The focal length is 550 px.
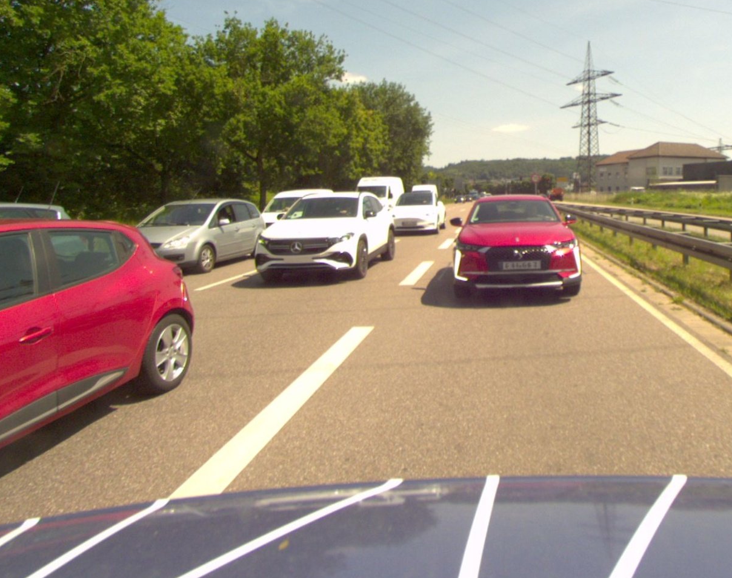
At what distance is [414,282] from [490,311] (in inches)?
115

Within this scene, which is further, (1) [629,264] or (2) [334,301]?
(1) [629,264]

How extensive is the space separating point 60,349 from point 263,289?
675 centimetres

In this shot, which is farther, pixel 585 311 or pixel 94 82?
pixel 94 82

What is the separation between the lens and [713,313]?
6.06m

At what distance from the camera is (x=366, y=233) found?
10.9 m

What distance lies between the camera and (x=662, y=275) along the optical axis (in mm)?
8929

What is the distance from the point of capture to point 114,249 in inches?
193

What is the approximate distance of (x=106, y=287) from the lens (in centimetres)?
456

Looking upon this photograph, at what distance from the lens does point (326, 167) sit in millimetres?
40161

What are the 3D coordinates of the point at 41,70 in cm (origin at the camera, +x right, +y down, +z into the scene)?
(-1237, -881, 2428)

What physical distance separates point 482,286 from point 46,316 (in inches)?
200

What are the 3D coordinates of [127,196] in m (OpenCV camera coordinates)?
(-13.59, -5.80, 36.70)

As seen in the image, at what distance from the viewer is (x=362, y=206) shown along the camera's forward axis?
11356 mm

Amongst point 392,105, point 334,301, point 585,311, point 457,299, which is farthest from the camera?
point 392,105

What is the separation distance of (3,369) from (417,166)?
74791 mm

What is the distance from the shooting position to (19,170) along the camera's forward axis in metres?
26.9

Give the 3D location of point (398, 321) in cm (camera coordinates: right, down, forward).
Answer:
(50, 41, 755)

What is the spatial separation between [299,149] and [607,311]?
24.8 meters

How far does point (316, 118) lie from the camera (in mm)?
26959

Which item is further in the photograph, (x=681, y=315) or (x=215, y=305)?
(x=215, y=305)

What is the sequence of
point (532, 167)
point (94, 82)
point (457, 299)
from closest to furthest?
point (457, 299)
point (94, 82)
point (532, 167)

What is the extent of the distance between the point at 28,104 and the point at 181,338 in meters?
27.2
